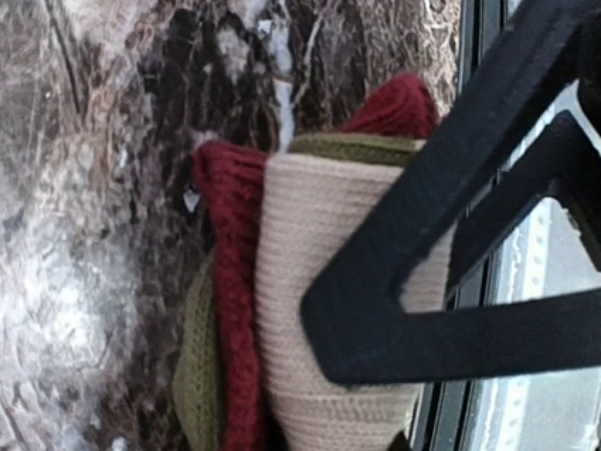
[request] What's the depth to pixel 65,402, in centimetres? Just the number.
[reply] 7.1
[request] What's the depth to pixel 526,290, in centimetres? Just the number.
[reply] 22.4
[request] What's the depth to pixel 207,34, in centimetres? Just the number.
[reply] 8.9
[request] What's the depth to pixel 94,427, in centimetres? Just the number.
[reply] 7.5
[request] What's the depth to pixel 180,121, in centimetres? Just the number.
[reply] 8.6
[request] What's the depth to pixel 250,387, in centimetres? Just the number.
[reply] 7.6
